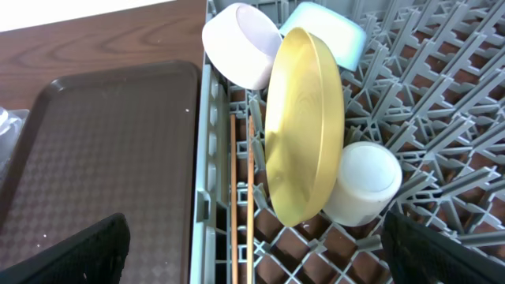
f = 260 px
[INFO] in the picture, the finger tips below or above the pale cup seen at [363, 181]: Below.
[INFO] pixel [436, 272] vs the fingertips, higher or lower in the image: Lower.
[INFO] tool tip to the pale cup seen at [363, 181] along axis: 12 cm.
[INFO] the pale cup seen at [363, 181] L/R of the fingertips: Right.
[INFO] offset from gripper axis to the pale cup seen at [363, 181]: 10 cm right and 5 cm down.
